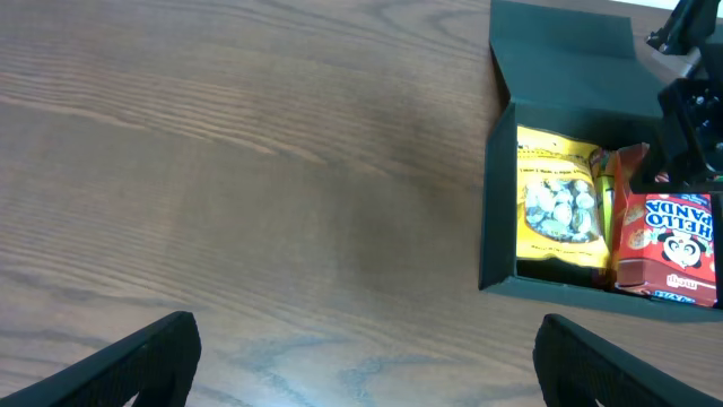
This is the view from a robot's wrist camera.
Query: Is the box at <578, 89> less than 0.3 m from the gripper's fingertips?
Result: No.
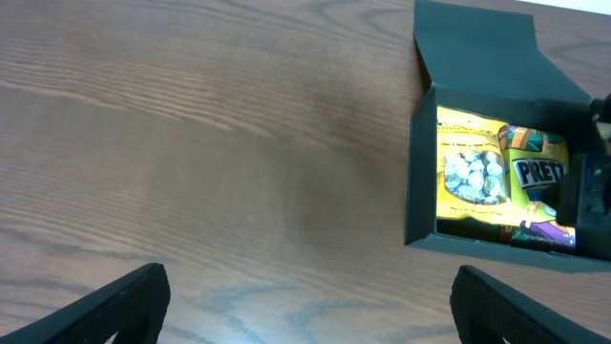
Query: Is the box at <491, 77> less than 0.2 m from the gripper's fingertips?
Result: No.
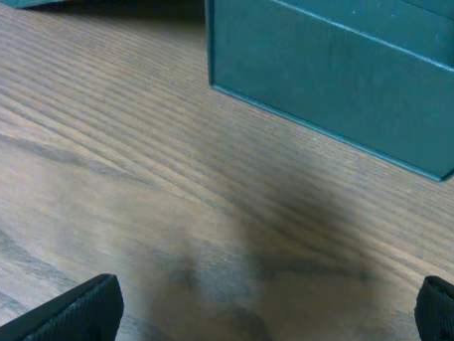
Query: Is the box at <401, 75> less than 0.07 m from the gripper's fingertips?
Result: No.
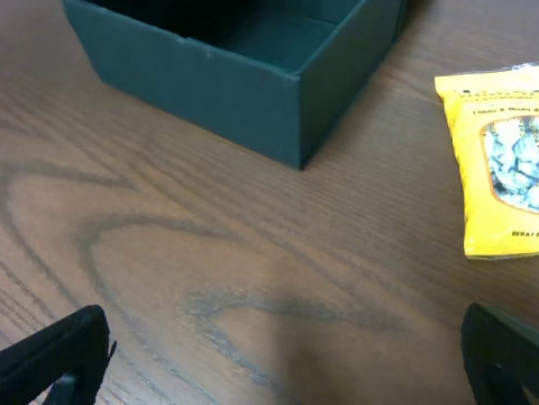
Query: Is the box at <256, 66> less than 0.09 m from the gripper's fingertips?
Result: No.
